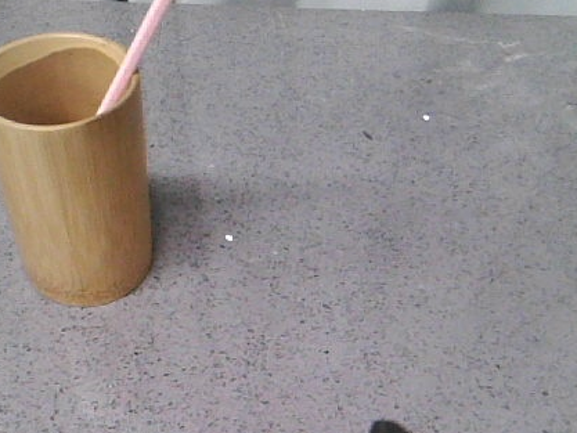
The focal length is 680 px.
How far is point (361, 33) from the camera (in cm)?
61.5
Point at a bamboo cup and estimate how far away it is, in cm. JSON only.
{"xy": [71, 165], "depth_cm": 31.7}
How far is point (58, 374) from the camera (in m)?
0.373
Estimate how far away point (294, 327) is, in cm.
39.8
